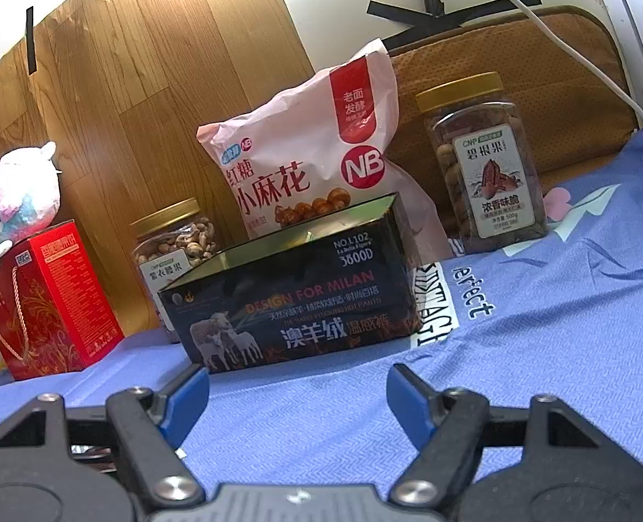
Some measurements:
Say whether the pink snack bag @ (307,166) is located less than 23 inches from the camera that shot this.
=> yes
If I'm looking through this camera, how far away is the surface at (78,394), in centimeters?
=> about 35.3 centimeters
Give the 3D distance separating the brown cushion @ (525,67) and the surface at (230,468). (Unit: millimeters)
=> about 471 millimeters
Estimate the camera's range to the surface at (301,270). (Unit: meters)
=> about 0.277 meters
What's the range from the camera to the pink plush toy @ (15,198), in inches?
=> about 15.8 inches
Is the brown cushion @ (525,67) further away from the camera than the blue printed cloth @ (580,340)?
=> yes
